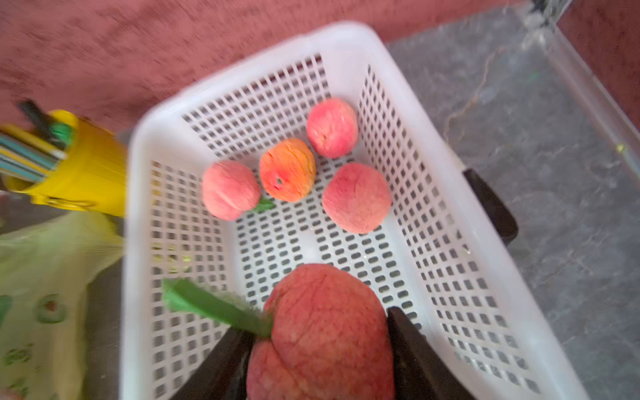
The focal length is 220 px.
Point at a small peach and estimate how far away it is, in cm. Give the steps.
Position in the image: (287, 164)
Opposite edges: (273, 147), (304, 196)
Apparent span = sqrt((304 - 273)^2 + (196 - 147)^2) = 58 px
True span: about 6.0 cm
Distance = focal length * true span / apparent span = 220 * 6.0 / 58 = 22.8 cm
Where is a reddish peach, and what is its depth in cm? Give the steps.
Position in the image: (332, 125)
Opposite edges: (307, 131), (357, 125)
Apparent span = sqrt((357 - 307)^2 + (131 - 125)^2) = 50 px
True span: about 5.6 cm
Distance = focal length * true span / apparent span = 220 * 5.6 / 50 = 24.6 cm
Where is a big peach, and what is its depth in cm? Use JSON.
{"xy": [325, 356], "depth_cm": 7.0}
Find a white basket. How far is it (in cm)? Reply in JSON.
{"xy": [434, 263], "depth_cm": 19.4}
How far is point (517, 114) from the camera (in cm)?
26.4
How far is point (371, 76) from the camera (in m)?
0.215
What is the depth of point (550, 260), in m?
0.214
